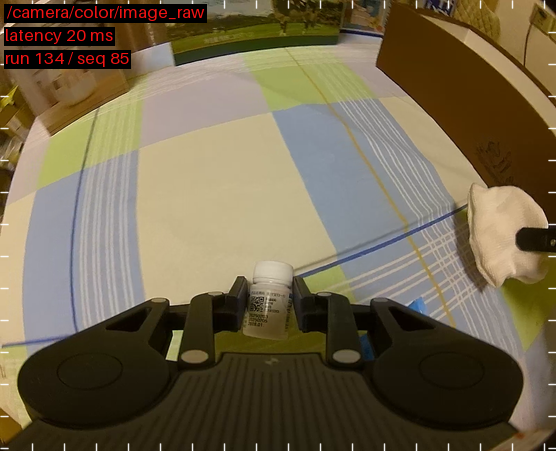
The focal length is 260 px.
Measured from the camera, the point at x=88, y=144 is 0.24 metres away.
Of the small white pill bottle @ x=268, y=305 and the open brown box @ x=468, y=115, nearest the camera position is the small white pill bottle.
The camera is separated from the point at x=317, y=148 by 0.24 metres.
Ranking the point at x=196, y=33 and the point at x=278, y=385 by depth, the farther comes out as the point at x=196, y=33.
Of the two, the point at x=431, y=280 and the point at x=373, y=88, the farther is the point at x=373, y=88.
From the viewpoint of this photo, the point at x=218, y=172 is 0.22 metres away.
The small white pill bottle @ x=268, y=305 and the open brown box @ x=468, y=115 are 0.30 metres apart.
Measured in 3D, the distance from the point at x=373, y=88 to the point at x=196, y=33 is 0.26 metres.
